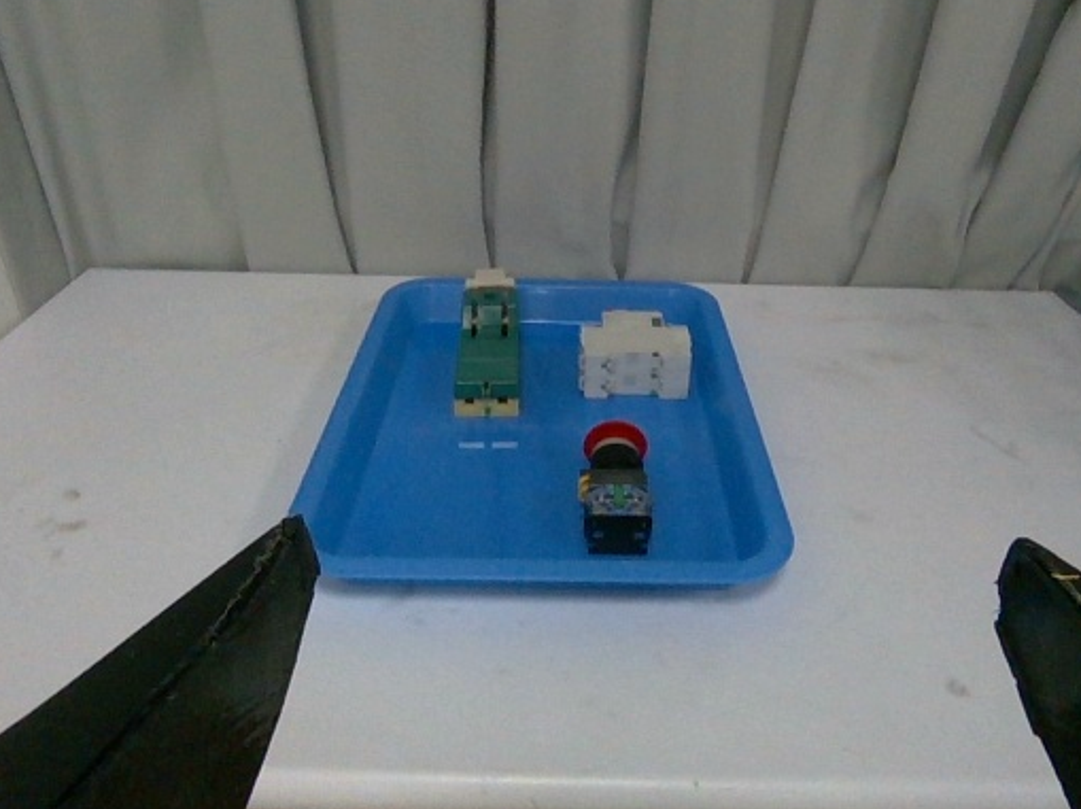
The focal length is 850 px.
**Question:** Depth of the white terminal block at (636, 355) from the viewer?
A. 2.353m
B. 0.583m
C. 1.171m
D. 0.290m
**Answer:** B

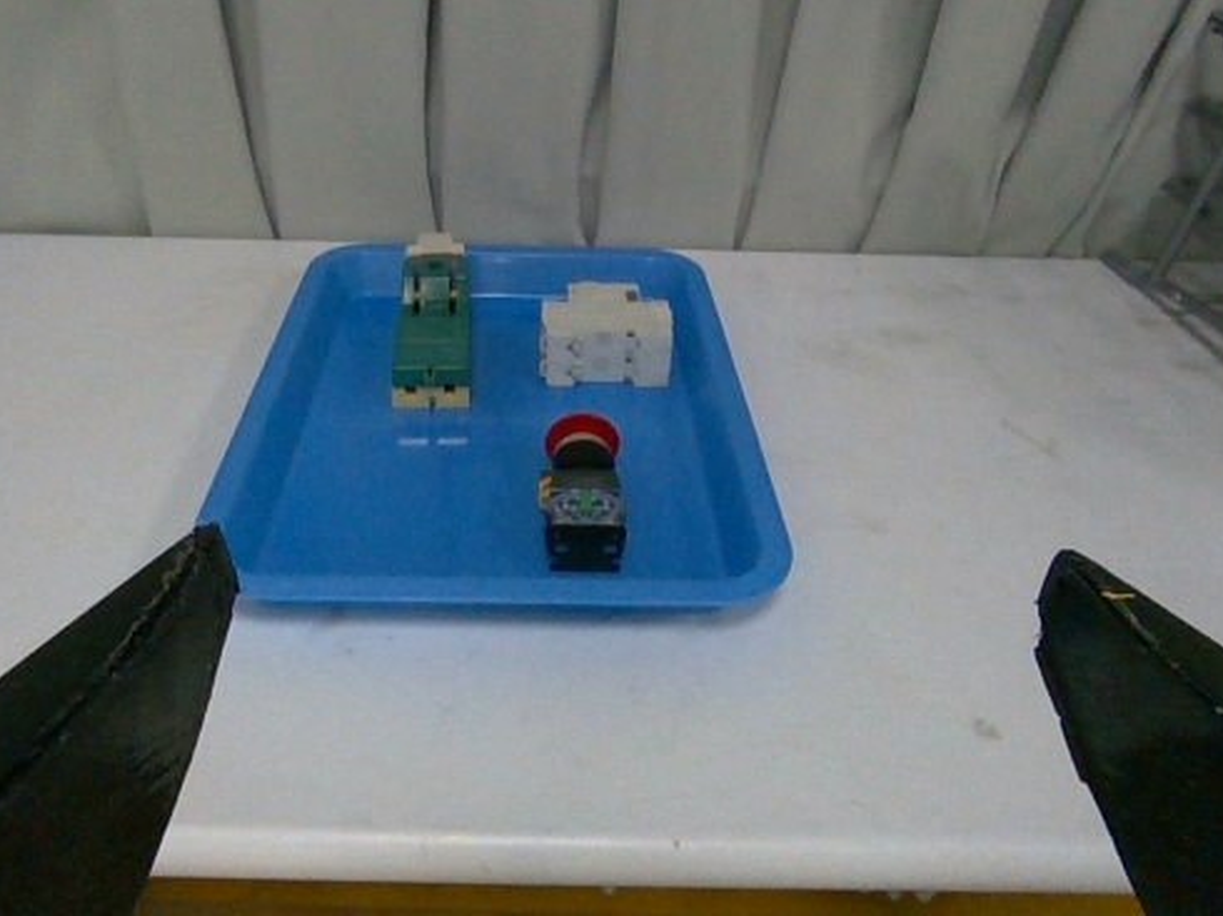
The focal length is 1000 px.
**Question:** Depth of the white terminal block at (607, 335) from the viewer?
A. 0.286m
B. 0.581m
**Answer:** B

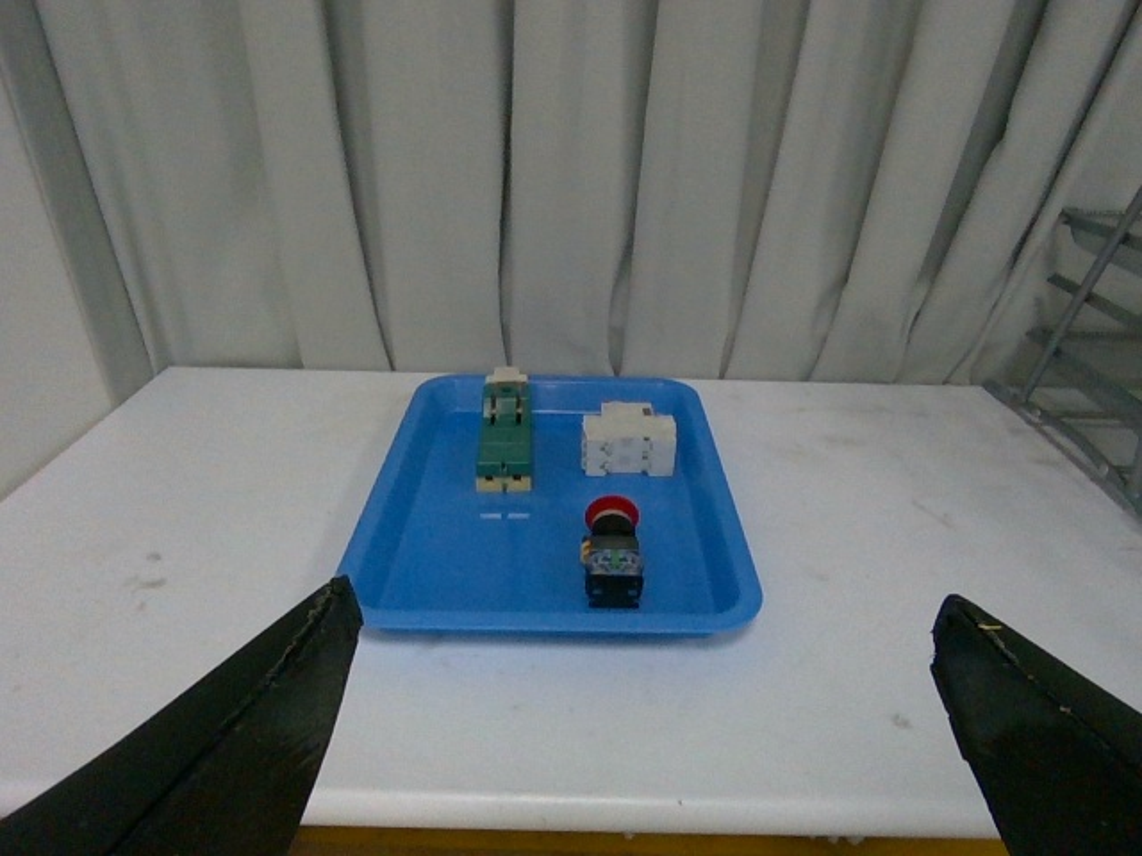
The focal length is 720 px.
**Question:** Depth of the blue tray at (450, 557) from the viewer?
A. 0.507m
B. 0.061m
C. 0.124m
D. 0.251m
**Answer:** A

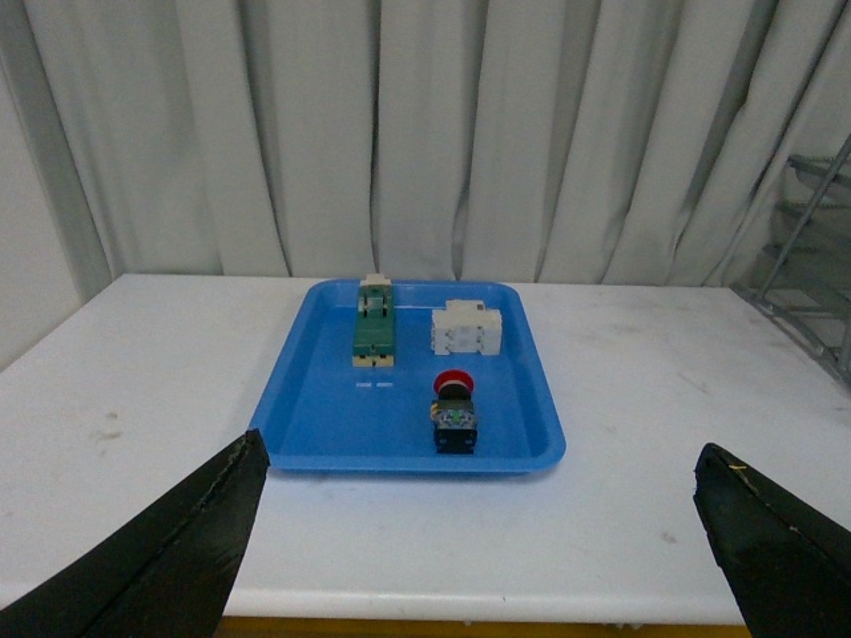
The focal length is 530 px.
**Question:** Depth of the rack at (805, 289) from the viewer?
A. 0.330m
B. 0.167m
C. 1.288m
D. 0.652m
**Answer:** D

